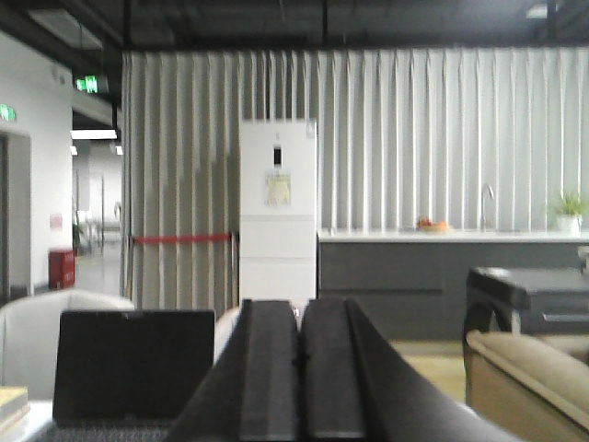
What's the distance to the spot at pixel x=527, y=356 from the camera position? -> 4.7 ft.
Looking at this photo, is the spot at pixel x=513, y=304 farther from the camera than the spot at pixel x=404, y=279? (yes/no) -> No.
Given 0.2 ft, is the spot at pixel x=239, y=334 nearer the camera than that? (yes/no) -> No.
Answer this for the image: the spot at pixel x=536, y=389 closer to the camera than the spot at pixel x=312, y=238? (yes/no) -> Yes.
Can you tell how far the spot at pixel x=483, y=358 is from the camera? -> 5.4 ft.
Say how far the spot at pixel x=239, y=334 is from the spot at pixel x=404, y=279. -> 11.6 ft.
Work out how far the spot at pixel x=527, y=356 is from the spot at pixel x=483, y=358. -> 0.7 ft.
